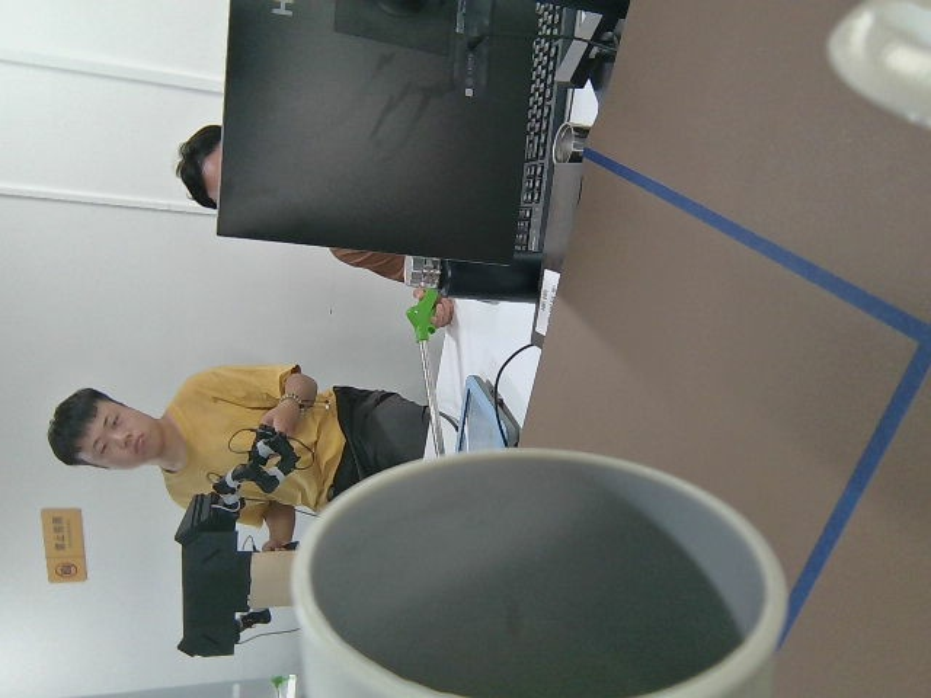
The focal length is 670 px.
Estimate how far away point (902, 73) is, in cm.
34.1
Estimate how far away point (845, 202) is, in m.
0.372
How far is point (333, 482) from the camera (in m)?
1.985
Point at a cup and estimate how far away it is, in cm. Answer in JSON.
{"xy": [515, 573], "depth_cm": 15.8}
